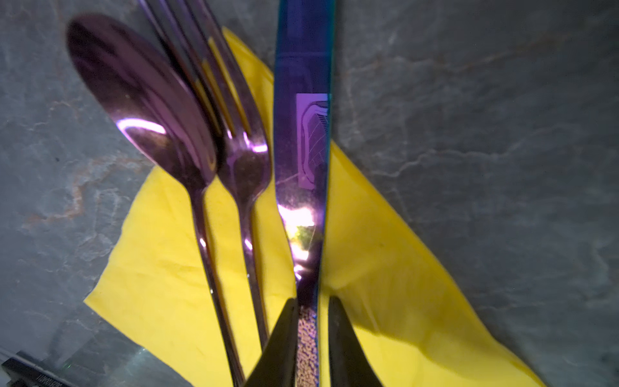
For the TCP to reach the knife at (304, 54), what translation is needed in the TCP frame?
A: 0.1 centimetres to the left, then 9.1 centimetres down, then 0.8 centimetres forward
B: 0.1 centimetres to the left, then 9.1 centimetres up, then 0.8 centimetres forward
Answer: B
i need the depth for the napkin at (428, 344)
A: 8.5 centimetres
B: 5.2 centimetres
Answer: A
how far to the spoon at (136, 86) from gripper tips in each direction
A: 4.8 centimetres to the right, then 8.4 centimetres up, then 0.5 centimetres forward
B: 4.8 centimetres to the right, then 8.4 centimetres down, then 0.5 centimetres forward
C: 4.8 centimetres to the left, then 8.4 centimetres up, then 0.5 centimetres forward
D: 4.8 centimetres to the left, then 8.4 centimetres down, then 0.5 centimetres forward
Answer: C
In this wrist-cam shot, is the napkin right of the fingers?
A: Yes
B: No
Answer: A
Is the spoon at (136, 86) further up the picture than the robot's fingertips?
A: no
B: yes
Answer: B
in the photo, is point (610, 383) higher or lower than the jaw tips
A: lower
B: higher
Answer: A
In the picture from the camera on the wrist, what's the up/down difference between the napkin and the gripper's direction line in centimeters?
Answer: 0.2 centimetres down
